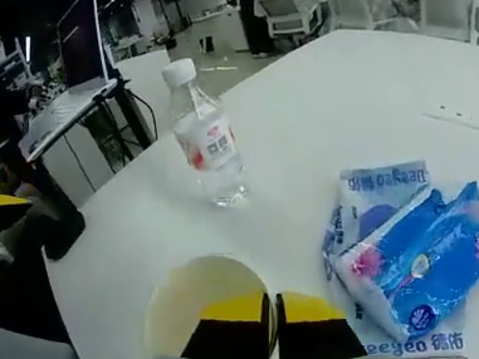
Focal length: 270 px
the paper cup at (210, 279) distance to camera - 12.8 centimetres.
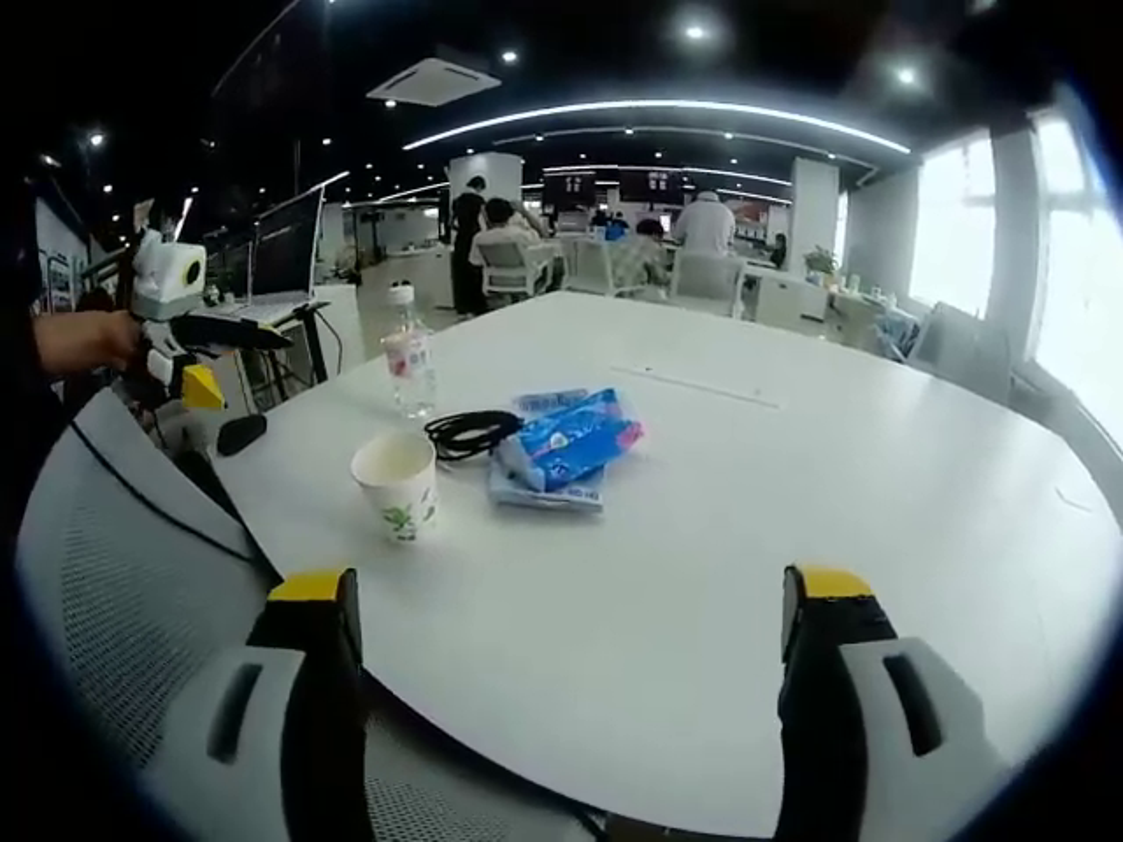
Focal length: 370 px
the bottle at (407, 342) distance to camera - 42.7 centimetres.
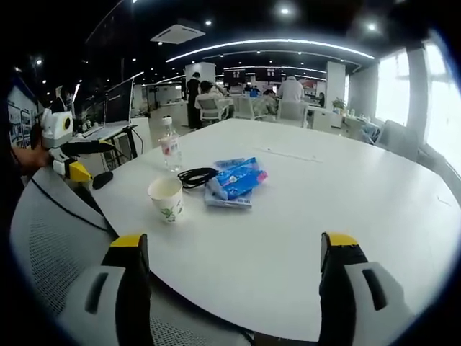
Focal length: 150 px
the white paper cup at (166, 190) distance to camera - 29.7 centimetres.
